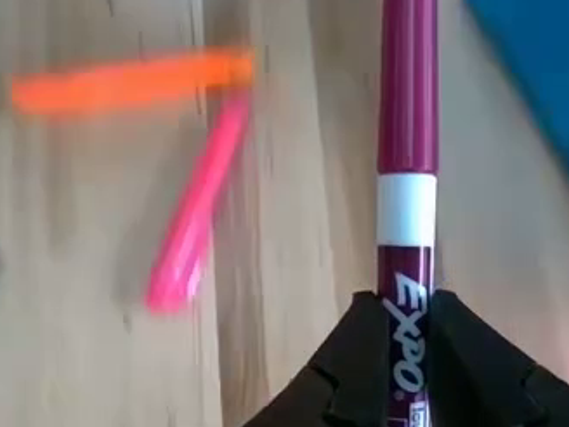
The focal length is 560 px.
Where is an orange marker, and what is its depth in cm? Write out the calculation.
Pixel: (129, 80)
Endpoints: (11, 99), (252, 69)
Size in pixels = √((252 - 11)² + (99 - 69)²) = 243 px
True size ≈ 8.9 cm
Depth = focal length · true size / size in pixels = 560 · 8.9 / 243 = 20.5 cm
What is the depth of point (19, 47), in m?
0.214
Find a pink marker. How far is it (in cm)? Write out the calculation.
Pixel: (193, 219)
Endpoints: (164, 313), (233, 93)
Size in pixels = √((233 - 164)² + (313 - 93)²) = 231 px
True size ≈ 8.8 cm
Depth = focal length · true size / size in pixels = 560 · 8.8 / 231 = 21.3 cm
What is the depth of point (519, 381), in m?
0.070
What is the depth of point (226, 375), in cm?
19.8
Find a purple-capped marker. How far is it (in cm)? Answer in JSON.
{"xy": [410, 99], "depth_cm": 10.0}
